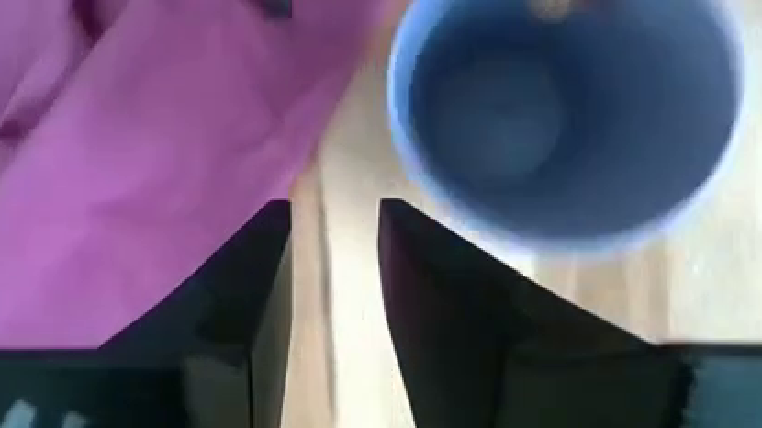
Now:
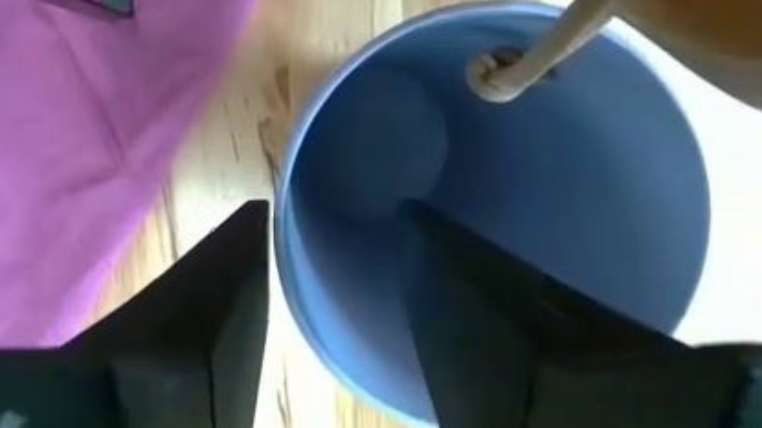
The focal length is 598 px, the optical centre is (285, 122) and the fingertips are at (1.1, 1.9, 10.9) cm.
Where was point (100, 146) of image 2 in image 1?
[262, 117]
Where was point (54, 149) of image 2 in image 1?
[228, 120]
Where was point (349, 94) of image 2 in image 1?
[464, 65]
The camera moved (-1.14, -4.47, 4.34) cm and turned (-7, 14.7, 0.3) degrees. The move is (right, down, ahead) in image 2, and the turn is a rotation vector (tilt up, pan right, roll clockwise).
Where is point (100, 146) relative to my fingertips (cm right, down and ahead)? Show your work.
In image 1: (262, 117)
Lens distortion: small
With the camera's turn undone = (262, 117) rotated by (7, -14.7, -0.3) degrees = (102, 42)
Parallax in y = 42 - 146 = -104 px
Pixels from centre = 42 - 122 = -80 px
Depth = (focal length * move down - pixels from centre * move ahead) / parallax = (598 * (-4.47) - (-80) * 4.34) / (-104) = (-2673.06 - (-347.2)) / (-104) = -2325.86 / (-104) = 22.4 cm
Right of the camera = (x - centre x) * depth / focal length = (100 - 285) * 22.4 / 598 = -6.9 cm
Down from the camera = (y - centre y) * depth / focal length = (146 - 122) * 22.4 / 598 = 0.9 cm
Offset = (right, down, depth) - fingertips = (-6.9, 0.9, 22.4) - (1.1, 1.9, 10.9) = (-8.0, -1.0, 11.5) cm
Between the fingers? no
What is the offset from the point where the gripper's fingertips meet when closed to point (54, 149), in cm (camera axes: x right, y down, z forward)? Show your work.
In image 1: (228, 120)
Lens distortion: small
With the camera's turn undone = (228, 120) rotated by (7, -14.7, -0.3) degrees = (64, 45)
Parallax in y = 45 - 149 = -104 px
Pixels from centre = 45 - 122 = -77 px
Depth = (focal length * move down - pixels from centre * move ahead) / parallax = (598 * (-4.47) - (-77) * 4.34) / (-104) = (-2673.06 - (-334.18)) / (-104) = -2338.88 / (-104) = 22.5 cm
Right of the camera = (x - centre x) * depth / focal length = (54 - 285) * 22.5 / 598 = -8.7 cm
Down from the camera = (y - centre y) * depth / focal length = (149 - 122) * 22.5 / 598 = 1.0 cm
Offset = (right, down, depth) - fingertips = (-8.7, 1.0, 22.5) - (1.1, 1.9, 10.9) = (-9.8, -0.9, 11.6) cm
Between the fingers? no
